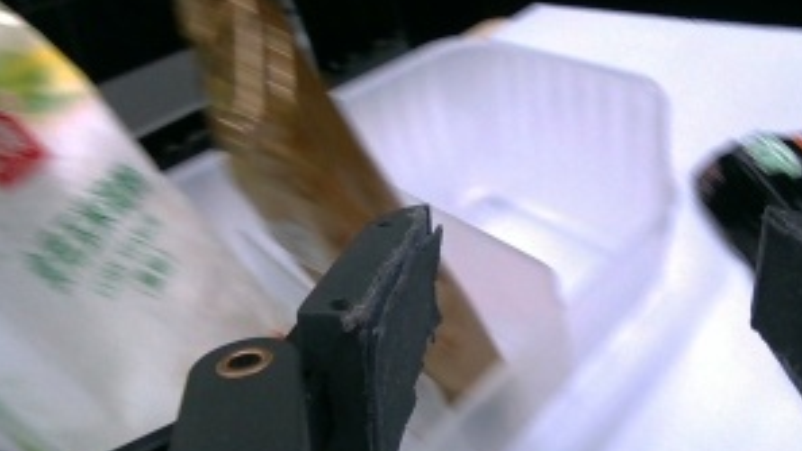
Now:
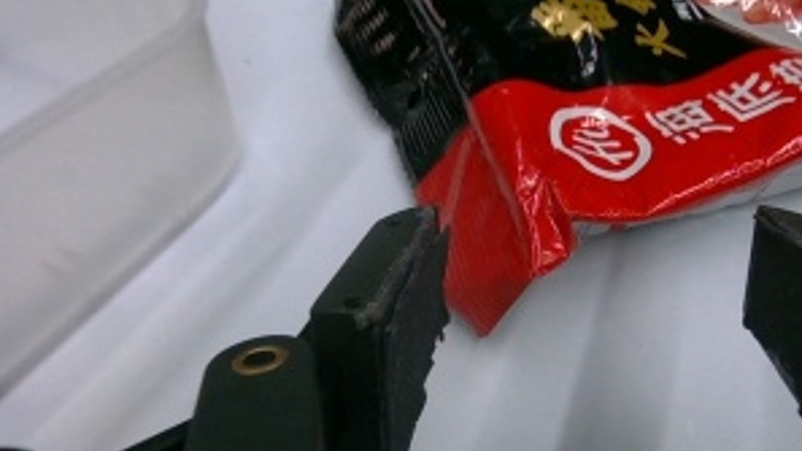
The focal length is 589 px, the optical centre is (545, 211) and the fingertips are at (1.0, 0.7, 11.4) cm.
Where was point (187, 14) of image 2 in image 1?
[658, 210]
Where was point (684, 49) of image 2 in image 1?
out of view
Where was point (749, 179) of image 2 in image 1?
out of view
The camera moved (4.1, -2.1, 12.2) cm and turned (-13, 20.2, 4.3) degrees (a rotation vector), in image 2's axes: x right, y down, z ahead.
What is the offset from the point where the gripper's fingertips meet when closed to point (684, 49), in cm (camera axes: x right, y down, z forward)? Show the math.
In image 1: out of view, so can't triangulate
Depth by eye ≈ 18.4 cm
Right of the camera = (x − centre x) × depth ÷ focal length = (684 − 545) × 18.4 ÷ 589 = 4.3 cm
Down from the camera = (y − centre y) × depth ÷ focal length = (49 − 211) × 18.4 ÷ 589 = -5.1 cm
From the fingertips = (right, down, depth) − fingertips = (4.3, -5.1, 18.4) − (1.0, 0.7, 11.4) = (3.3, -5.8, 7.0) cm
Between the fingers? no
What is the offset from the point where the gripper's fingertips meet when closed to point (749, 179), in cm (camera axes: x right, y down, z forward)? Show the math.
In image 1: out of view, so can't triangulate
Depth by eye ≈ 14.3 cm
Right of the camera = (x − centre x) × depth ÷ focal length = (749 − 545) × 14.3 ÷ 589 = 5.0 cm
Down from the camera = (y − centre y) × depth ÷ focal length = (179 − 211) × 14.3 ÷ 589 = -0.8 cm
From the fingertips = (right, down, depth) − fingertips = (5.0, -0.8, 14.3) − (1.0, 0.7, 11.4) = (4.0, -1.5, 2.9) cm
Between the fingers? no
